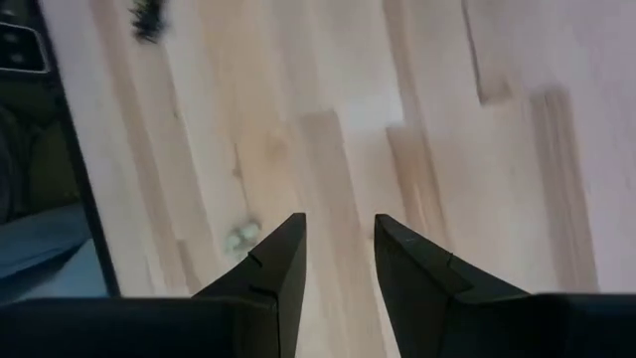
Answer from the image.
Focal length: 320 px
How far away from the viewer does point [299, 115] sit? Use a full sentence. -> From the viewpoint of this photo, point [299, 115] is 23.1 cm away.
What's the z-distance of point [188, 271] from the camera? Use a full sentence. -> Seen from the camera, point [188, 271] lies at a depth of 29.6 cm.
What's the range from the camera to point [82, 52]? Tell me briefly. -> The z-distance from the camera to point [82, 52] is 30.3 cm.
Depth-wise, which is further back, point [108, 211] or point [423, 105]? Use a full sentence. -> As for point [108, 211] and point [423, 105], the farther away is point [108, 211].
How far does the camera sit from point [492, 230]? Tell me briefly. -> The camera depth at point [492, 230] is 19.5 cm.
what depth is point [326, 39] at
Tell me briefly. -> The camera sees point [326, 39] at a depth of 21.5 cm.
